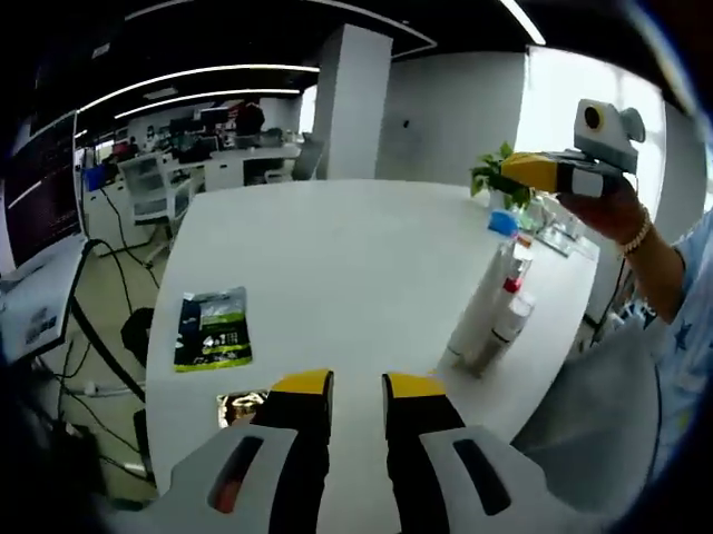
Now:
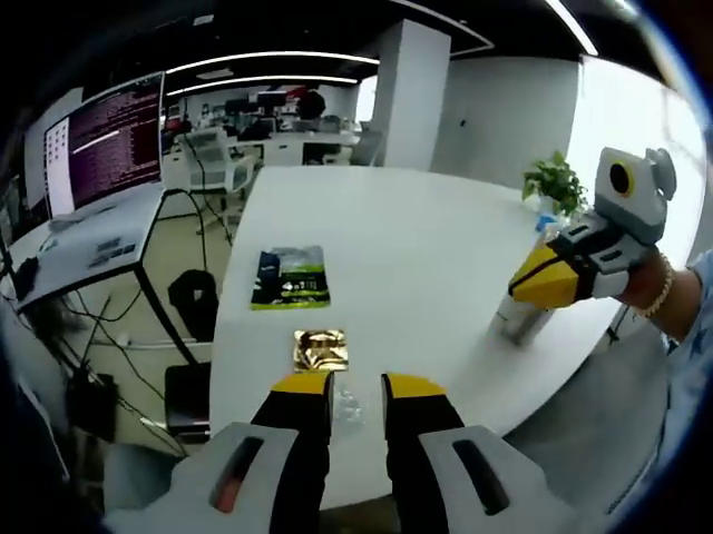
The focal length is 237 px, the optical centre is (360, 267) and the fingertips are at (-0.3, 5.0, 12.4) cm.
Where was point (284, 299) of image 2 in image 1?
[205, 358]
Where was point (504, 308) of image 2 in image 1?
[456, 340]
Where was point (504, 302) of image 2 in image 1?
[457, 331]
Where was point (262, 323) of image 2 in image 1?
[186, 387]
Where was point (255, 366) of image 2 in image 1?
[185, 436]
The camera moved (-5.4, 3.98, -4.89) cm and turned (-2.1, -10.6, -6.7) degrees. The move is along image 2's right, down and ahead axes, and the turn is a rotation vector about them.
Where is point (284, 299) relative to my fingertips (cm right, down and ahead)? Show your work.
Match in image 1: (205, 358)
Lens distortion: too large to triangulate
Depth by eye ≈ 32.9 cm
Right of the camera ≈ -11.1 cm
Down from the camera ≈ 4.7 cm
From the fingertips = (right, down, depth) − fingertips = (-11.1, 4.7, 32.9) − (-0.3, 5.0, 12.4) = (-10.8, -0.3, 20.5) cm
If I closed now, would that point be between the fingertips? no
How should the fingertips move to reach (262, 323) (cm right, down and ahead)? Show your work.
Match in image 1: (186, 387)
Lens distortion: too large to triangulate
Depth by eye ≈ 29.0 cm
Right of the camera ≈ -13.1 cm
Down from the camera ≈ 7.5 cm
From the fingertips = (right, down, depth) − fingertips = (-13.1, 7.5, 29.0) − (-0.3, 5.0, 12.4) = (-12.8, 2.5, 16.6) cm
If I closed now, would that point be between the fingertips? no
